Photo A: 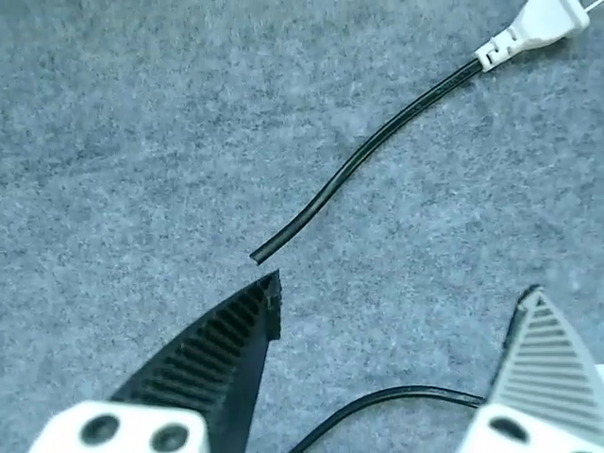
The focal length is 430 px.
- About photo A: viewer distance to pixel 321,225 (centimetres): 19.4
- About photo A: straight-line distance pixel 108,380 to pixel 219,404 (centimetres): 16.8
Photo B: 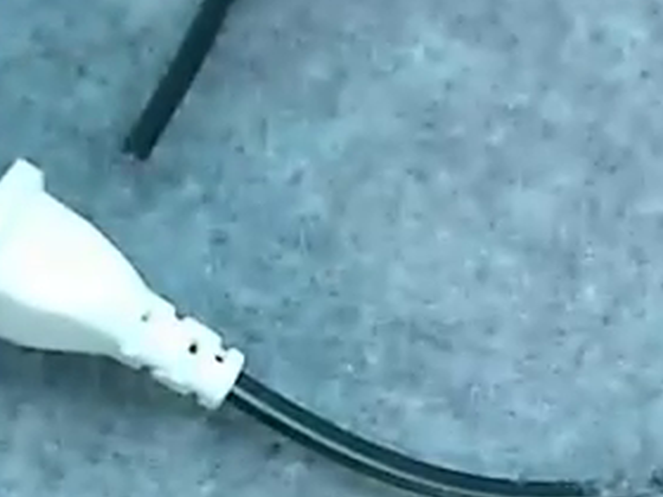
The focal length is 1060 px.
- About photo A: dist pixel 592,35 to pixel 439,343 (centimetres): 14.3
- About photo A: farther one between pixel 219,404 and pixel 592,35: pixel 592,35
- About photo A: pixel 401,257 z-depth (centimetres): 19.2
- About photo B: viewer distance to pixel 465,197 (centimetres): 14.9
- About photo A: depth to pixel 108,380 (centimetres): 22.1
